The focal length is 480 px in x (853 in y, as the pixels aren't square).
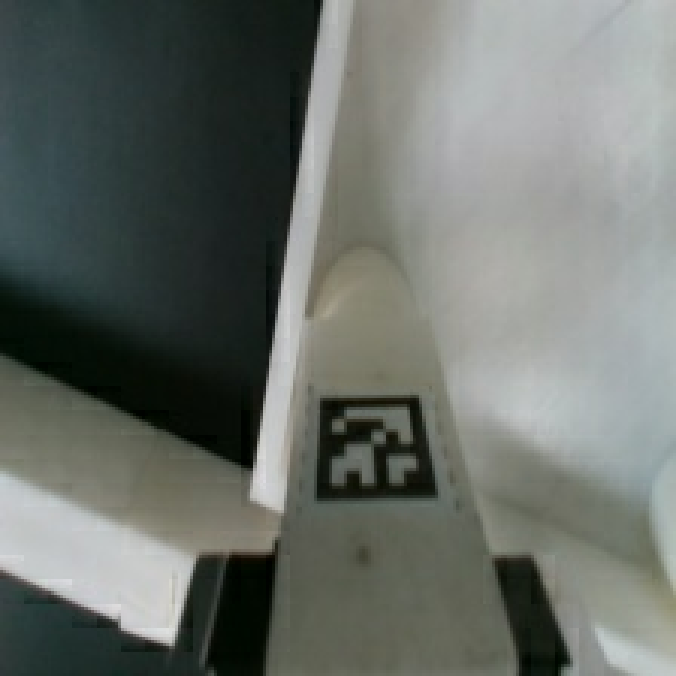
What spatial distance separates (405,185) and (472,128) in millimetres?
20

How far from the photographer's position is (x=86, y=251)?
0.15m

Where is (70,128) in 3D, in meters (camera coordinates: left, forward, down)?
(0.078, 0.137, -0.033)

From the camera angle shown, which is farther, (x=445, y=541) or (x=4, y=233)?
(x=4, y=233)

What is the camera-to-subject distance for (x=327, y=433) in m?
0.08

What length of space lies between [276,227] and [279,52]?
0.03 m

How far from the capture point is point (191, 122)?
136mm

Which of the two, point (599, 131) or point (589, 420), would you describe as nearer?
point (599, 131)

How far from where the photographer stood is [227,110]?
0.443ft

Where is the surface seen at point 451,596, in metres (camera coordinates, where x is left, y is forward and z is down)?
(-0.014, 0.060, 0.019)

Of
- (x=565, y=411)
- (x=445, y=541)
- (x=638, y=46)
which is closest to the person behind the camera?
(x=445, y=541)

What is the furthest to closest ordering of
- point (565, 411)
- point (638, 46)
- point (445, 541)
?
1. point (565, 411)
2. point (638, 46)
3. point (445, 541)

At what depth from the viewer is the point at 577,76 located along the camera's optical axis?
129 mm

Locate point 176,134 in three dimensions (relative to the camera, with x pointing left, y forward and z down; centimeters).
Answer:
(4.8, 13.7, -3.2)

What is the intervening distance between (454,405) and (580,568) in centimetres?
5.0

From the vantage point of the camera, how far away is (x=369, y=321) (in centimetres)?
10.6

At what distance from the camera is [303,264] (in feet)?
0.38

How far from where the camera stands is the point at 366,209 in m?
0.14

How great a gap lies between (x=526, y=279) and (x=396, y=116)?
0.05 metres

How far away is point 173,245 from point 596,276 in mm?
126

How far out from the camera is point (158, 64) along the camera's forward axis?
133 millimetres

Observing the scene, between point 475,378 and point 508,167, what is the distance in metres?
0.04

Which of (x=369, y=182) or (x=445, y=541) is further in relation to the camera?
(x=369, y=182)
